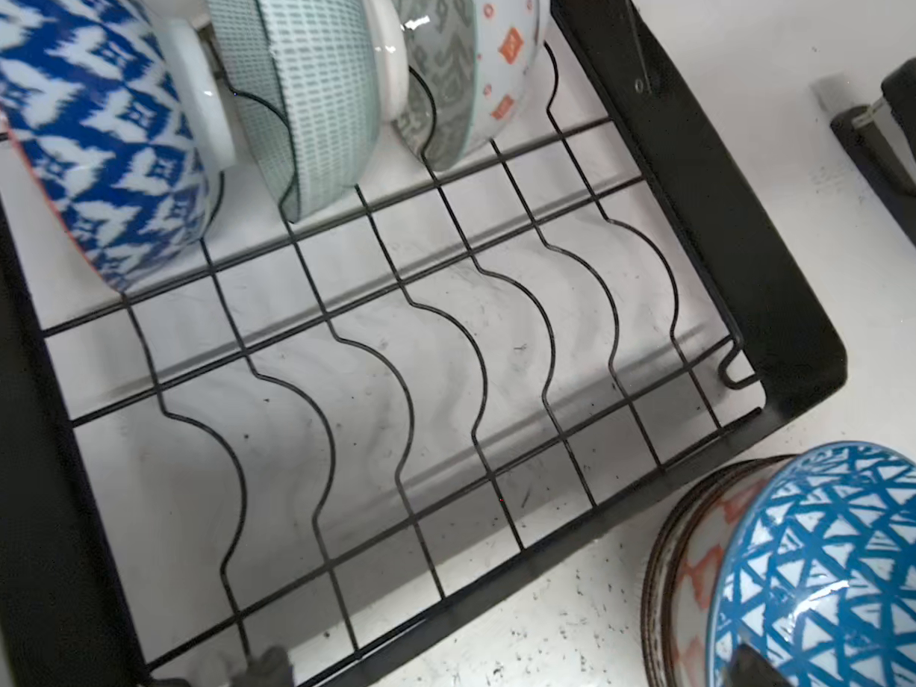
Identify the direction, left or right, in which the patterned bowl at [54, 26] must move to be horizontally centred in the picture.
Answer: Right
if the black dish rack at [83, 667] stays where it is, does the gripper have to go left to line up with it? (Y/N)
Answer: Y
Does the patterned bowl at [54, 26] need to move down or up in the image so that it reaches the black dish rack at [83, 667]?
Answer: Down
